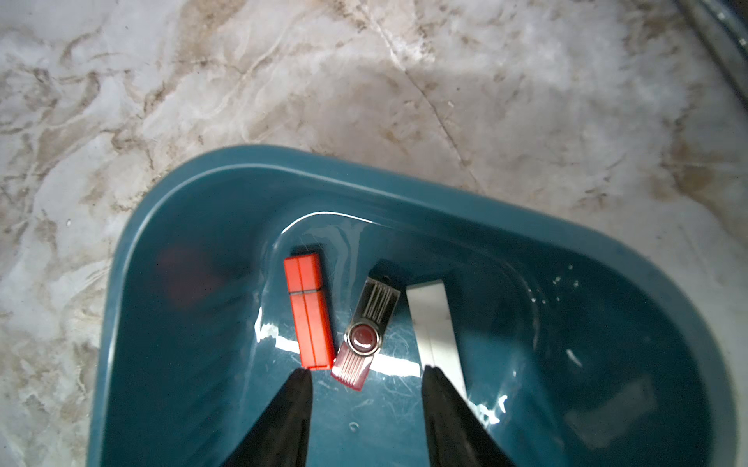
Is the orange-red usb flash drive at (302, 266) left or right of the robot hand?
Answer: left
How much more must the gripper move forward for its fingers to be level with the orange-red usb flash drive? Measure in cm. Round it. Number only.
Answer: 4
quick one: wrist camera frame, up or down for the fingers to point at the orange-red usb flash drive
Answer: up
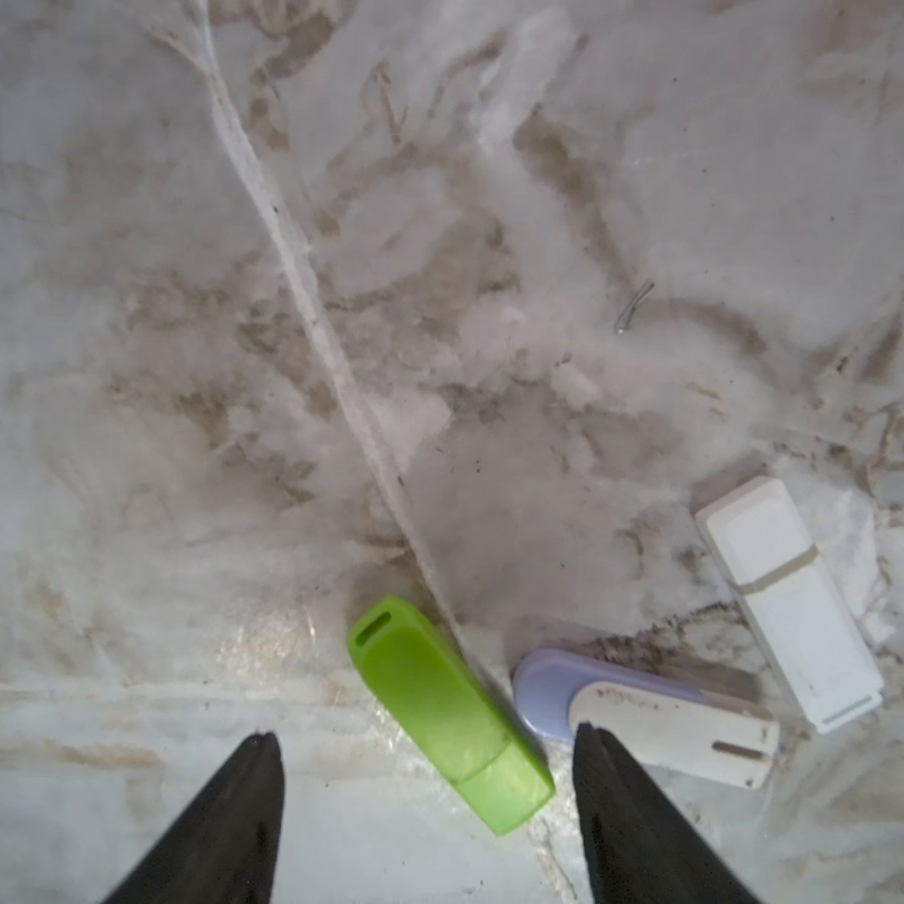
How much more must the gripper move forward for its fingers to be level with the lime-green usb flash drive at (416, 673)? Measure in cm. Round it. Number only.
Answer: 2
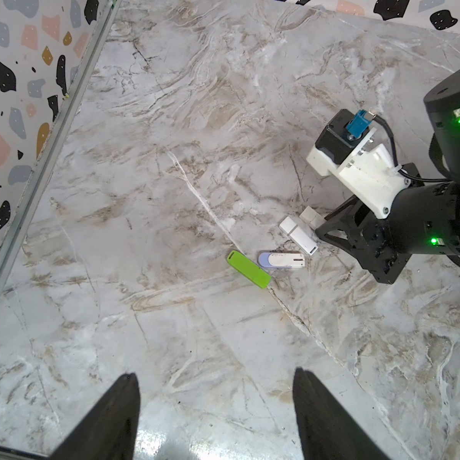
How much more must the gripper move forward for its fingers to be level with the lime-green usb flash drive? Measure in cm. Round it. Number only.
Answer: 21
